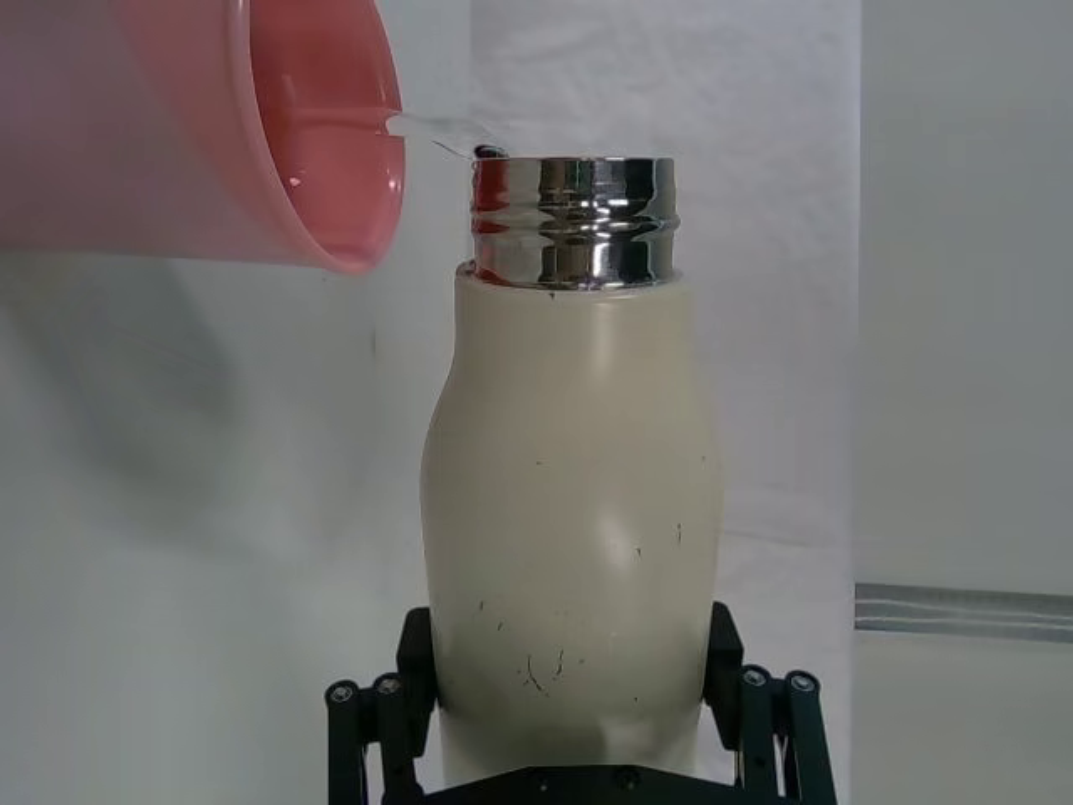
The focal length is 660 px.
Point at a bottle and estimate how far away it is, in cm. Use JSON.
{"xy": [572, 493], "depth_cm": 12.8}
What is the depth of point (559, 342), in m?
0.12
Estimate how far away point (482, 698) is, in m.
0.15
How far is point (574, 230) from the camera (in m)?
0.12
